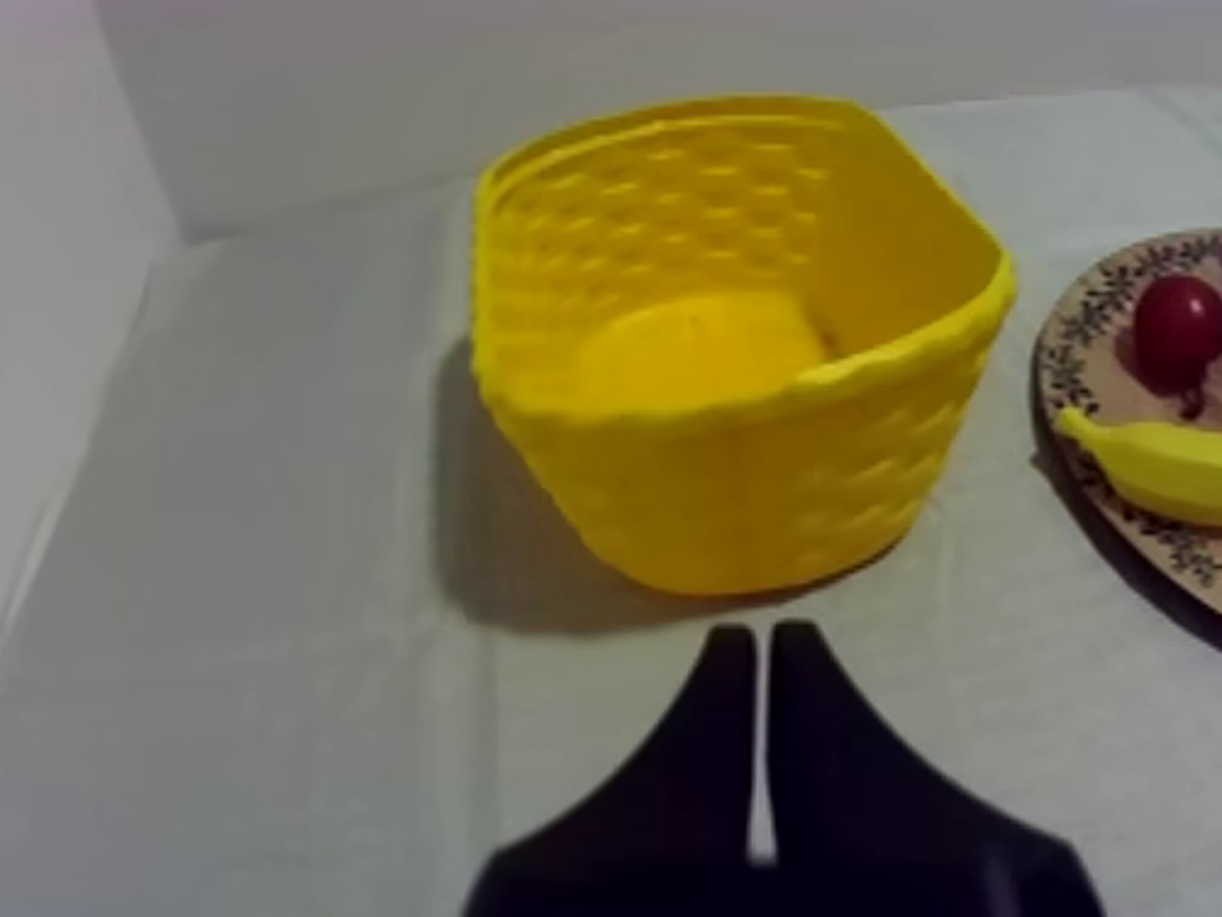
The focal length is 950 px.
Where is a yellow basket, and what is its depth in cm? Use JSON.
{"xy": [725, 464], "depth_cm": 29.7}
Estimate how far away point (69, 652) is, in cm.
36.8
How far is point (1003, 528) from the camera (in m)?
0.379
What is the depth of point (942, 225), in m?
0.368
